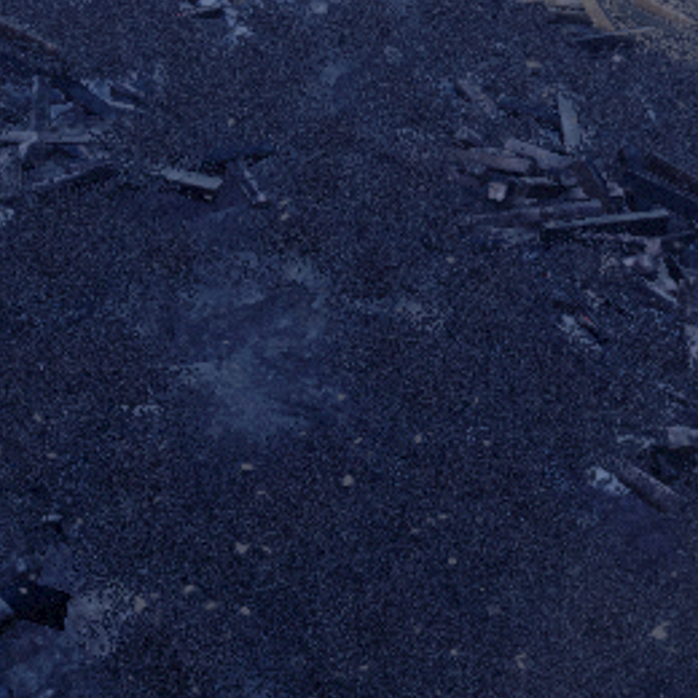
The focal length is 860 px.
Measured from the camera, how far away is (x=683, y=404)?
7597 mm

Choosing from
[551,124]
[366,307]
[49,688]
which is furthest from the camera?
[551,124]

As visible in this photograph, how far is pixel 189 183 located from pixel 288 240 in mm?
1243

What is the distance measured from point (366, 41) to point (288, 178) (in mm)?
3384

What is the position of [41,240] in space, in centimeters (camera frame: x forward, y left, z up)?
(776, 262, 99)

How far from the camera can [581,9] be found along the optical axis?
487 inches

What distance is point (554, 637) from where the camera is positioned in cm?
579

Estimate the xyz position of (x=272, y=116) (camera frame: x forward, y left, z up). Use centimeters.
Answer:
(950, 80, 262)

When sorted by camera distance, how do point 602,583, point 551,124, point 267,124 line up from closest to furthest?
point 602,583, point 267,124, point 551,124

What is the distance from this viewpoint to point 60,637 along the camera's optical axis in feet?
19.3

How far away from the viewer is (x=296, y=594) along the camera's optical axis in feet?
19.1

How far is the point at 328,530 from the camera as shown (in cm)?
611

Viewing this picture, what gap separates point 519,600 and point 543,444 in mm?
1310

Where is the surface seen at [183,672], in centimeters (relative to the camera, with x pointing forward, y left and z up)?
(569, 98, -197)

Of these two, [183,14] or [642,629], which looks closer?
[642,629]

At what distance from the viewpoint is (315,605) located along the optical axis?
563cm

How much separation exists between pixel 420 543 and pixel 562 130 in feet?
18.9

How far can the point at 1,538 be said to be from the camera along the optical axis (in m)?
6.05

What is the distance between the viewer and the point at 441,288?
803 centimetres

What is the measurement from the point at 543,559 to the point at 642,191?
4516 mm

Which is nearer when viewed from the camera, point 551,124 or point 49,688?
point 49,688

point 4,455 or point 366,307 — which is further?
point 366,307

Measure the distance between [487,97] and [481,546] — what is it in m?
6.32
